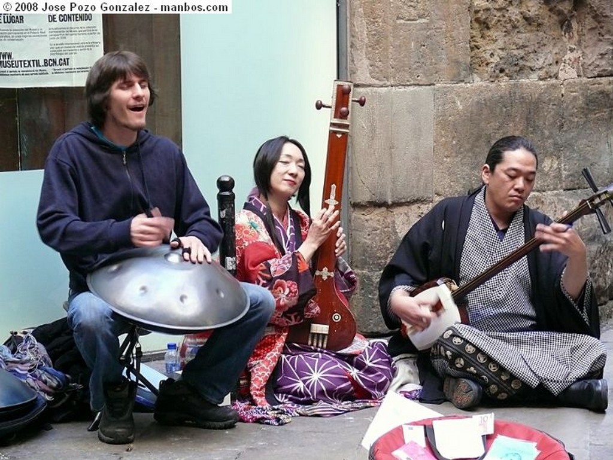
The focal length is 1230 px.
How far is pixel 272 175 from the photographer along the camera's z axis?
5023 millimetres

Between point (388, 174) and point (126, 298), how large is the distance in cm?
215

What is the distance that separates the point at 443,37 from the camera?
19.6 ft

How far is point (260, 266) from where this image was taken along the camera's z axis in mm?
4875

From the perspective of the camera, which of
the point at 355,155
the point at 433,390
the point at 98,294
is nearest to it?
the point at 98,294

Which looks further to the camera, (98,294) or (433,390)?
(433,390)

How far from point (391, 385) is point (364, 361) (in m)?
0.17

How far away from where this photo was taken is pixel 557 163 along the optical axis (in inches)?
249

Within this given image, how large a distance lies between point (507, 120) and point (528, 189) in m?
1.20

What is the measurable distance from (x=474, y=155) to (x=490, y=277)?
131 cm

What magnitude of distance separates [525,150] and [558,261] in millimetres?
476

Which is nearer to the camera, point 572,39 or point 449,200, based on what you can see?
point 449,200

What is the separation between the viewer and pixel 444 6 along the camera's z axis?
19.5ft

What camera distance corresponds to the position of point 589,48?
646 centimetres

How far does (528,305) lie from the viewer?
5.04m

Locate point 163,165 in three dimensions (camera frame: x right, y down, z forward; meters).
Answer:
(-0.54, -0.25, 4.66)

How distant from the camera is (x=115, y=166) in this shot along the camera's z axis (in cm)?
453

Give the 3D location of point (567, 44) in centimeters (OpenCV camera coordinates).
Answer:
(136, -96, 638)

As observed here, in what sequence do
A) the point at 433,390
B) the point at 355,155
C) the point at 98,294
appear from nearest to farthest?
the point at 98,294 < the point at 433,390 < the point at 355,155

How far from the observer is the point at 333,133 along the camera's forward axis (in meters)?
5.01

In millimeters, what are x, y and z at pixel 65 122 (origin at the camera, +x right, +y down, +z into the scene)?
(-1042, -466, 5320)

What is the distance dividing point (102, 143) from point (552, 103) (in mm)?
2682

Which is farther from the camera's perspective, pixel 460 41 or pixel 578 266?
pixel 460 41
